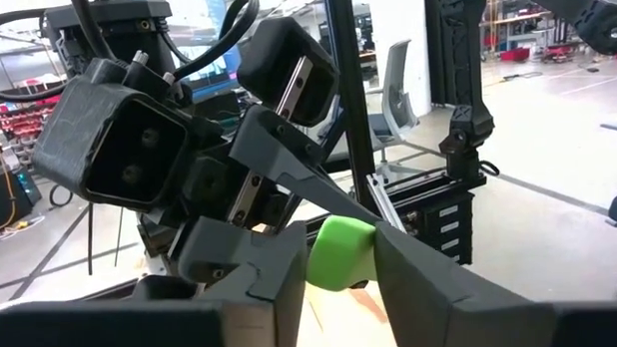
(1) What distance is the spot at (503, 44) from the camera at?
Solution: approximately 16.7 feet
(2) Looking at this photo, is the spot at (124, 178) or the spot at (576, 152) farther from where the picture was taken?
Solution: the spot at (576, 152)
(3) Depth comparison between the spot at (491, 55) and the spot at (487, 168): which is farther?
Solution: the spot at (491, 55)
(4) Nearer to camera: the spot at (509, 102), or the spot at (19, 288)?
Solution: the spot at (19, 288)
